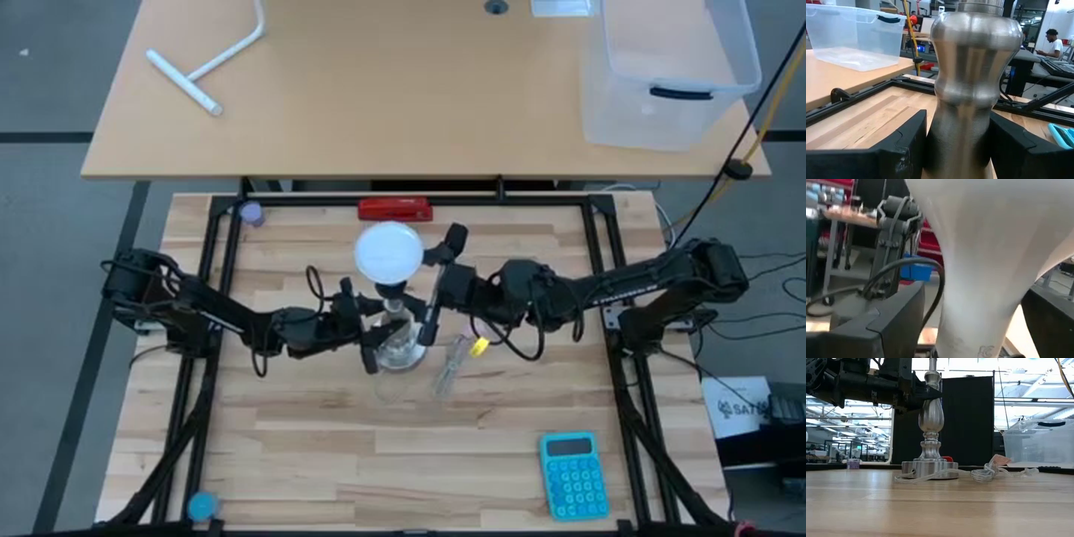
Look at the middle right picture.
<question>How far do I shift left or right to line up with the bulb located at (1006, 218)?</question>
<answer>7mm to the right or so.</answer>
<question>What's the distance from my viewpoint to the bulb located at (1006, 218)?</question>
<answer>70mm.</answer>
